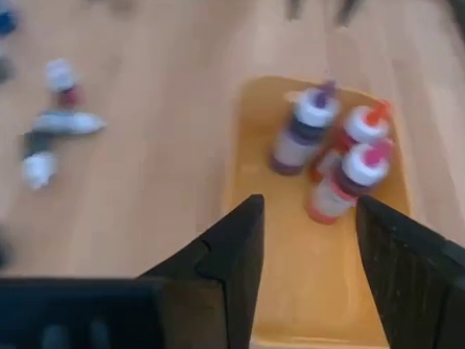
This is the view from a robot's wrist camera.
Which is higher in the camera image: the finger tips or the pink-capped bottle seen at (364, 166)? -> the pink-capped bottle seen at (364, 166)
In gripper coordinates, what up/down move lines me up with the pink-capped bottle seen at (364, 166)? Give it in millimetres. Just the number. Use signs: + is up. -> -33
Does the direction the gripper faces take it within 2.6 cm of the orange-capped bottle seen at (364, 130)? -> no
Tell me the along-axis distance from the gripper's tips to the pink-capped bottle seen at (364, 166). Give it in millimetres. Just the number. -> 130
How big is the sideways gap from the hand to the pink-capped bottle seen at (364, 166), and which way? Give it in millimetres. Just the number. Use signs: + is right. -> +54
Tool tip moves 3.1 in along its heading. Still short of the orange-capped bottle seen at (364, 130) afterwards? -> yes
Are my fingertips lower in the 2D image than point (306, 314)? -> no
